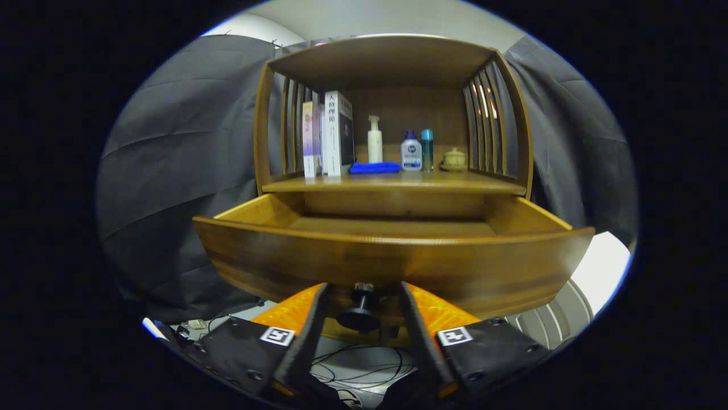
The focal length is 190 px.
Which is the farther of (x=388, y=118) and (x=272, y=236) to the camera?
(x=388, y=118)

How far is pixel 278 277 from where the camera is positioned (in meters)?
0.172

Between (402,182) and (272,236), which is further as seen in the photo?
(402,182)

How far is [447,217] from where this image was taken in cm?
44.0

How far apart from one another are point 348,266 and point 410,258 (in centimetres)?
5.1

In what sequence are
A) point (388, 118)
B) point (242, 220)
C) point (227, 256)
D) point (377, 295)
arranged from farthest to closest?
point (388, 118) > point (242, 220) > point (227, 256) > point (377, 295)

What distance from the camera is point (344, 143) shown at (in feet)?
1.565

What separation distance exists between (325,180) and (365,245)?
0.293m

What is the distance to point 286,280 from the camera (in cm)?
17.0

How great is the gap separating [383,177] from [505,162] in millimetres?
291

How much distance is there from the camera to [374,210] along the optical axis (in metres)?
0.477

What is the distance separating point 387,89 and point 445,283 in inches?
27.16

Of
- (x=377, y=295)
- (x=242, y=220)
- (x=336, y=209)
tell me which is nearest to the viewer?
(x=377, y=295)

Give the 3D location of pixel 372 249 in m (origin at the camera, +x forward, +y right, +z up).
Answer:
(0.133, 0.003, -0.031)

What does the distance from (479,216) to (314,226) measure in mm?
410

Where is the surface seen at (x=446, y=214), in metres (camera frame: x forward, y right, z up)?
(0.441, 0.197, -0.006)

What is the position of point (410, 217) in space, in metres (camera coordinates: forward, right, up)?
(0.456, 0.105, -0.014)

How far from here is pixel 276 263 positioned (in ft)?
0.535

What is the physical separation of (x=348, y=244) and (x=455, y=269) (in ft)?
0.279

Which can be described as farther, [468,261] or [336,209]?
[336,209]

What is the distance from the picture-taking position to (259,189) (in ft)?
1.171

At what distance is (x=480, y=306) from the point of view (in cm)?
13.7

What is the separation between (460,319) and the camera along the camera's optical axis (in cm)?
8.0
